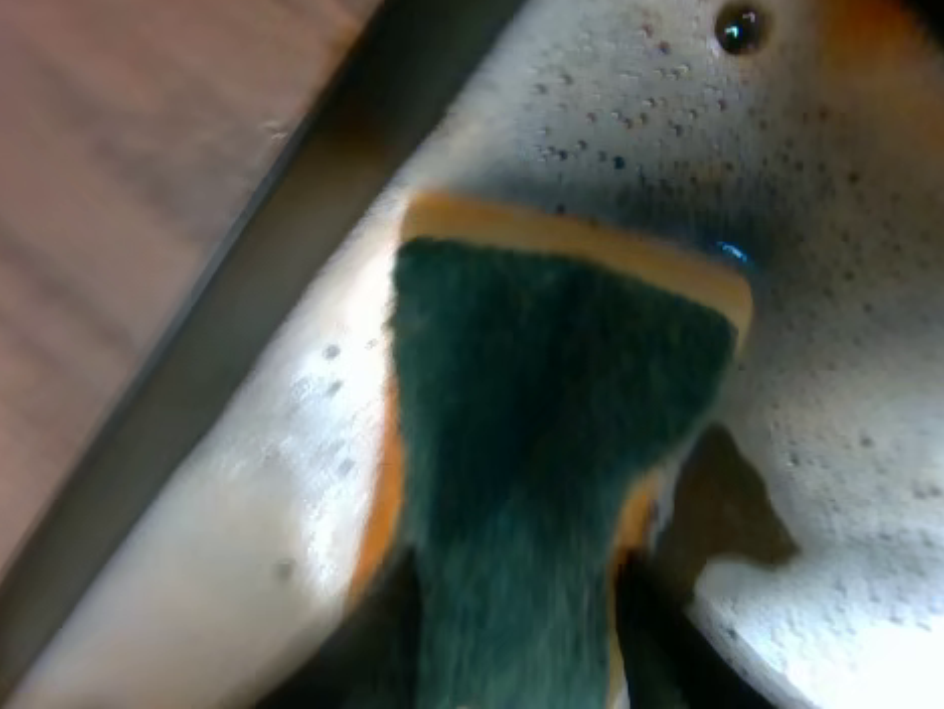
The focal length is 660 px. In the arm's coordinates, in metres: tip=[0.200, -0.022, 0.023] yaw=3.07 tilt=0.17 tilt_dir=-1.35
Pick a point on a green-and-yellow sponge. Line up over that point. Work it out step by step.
Green-and-yellow sponge: pixel (544, 448)
Where the gripper would land: (512, 562)
Gap right in the image ≈ 0.004 m
Gap up in the image ≈ 0.018 m
Image right, in the arm's axes = (cos(yaw), sin(yaw)) = (cos(3.07), sin(3.07)) = (-0.997, 0.072)
Image up, in the arm's axes = (-sin(yaw), cos(yaw)) = (-0.072, -0.997)
Move = gap right × image right + gap up × image up = 0.004 × (-0.997, 0.072) + 0.018 × (-0.072, -0.997) = (-0.005, -0.018) m
Target = tip + move = (0.200, -0.022) + (-0.005, -0.018) = (0.195, -0.040) m
Distance to move = √((-0.005)² + (-0.018)²) = 0.019 m
Lined up already (within 0.02 m)? 0.019 < 0.02, so yes
